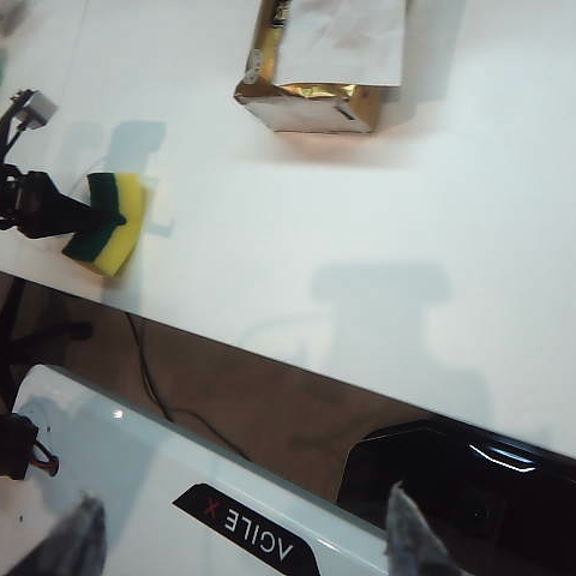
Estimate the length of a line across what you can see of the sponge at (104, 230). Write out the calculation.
Actual span ≈ 10.1 cm
Opposite edges: (91, 269), (124, 173)
Apparent span = √((124 - 91)² + (269 - 173)²) = 102 px
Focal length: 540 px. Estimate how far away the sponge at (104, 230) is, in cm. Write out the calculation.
Distance = focal length × actual span / apparent span = 540 × 10.1 / 102 = 53.5 cm
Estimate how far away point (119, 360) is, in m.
1.77
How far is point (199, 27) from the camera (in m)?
0.53
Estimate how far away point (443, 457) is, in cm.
97.7
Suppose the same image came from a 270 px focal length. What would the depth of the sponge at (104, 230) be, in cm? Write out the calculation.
Distance = focal length × actual span / apparent span = 270 × 10.1 / 102 = 26.7 cm
